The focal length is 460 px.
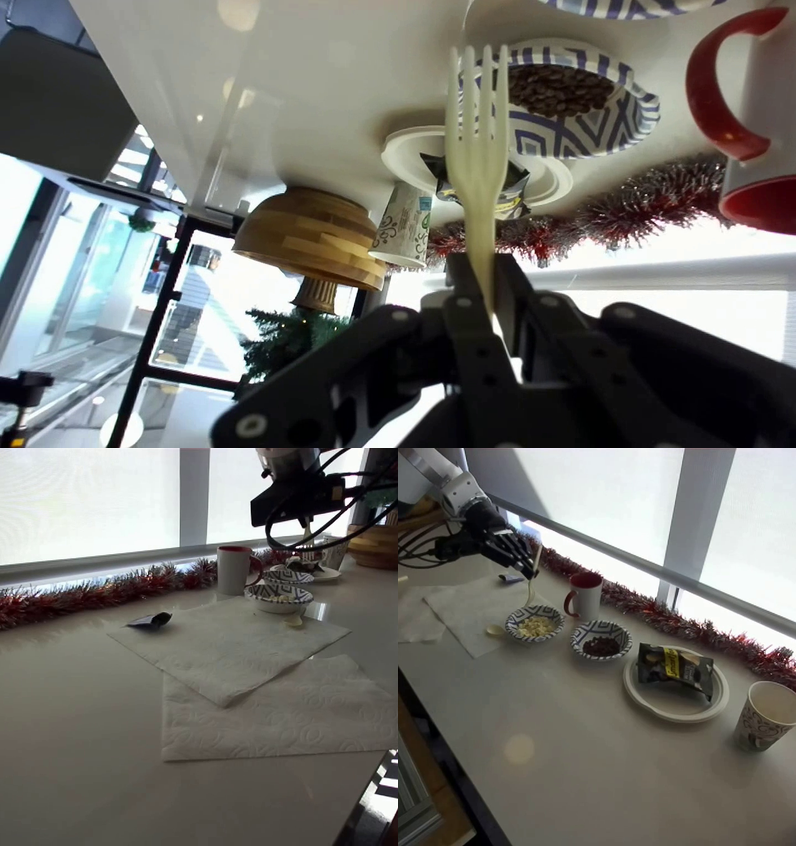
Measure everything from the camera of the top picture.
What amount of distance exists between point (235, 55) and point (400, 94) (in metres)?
0.161

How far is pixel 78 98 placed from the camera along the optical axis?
1.341 m

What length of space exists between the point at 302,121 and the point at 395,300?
35.17 inches

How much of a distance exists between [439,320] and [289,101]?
17.35 inches

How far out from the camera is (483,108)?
177 millimetres

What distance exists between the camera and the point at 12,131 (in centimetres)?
130.7

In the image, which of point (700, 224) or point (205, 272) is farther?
point (205, 272)

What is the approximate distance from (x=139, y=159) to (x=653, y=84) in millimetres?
2130

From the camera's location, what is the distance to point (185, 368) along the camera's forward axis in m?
1.549

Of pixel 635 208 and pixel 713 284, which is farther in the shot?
pixel 713 284

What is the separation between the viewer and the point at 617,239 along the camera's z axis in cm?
52.8

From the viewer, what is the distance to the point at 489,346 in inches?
3.91

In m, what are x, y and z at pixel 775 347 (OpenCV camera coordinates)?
(0.387, 0.125, 0.473)

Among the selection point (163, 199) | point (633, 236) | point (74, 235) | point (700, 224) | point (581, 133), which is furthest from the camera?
point (74, 235)

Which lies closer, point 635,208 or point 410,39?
point 410,39

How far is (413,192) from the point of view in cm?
65.8

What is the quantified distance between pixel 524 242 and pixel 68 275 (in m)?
5.244

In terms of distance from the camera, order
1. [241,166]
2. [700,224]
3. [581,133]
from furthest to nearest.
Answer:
[241,166] → [700,224] → [581,133]

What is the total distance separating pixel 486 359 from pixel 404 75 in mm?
350

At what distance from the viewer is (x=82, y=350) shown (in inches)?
187.69

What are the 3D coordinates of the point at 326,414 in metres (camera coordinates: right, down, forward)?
(-0.015, 0.036, 0.087)

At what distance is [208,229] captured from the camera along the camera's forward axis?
5.147 feet

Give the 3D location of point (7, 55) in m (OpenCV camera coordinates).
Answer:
(-1.176, -0.512, 1.362)
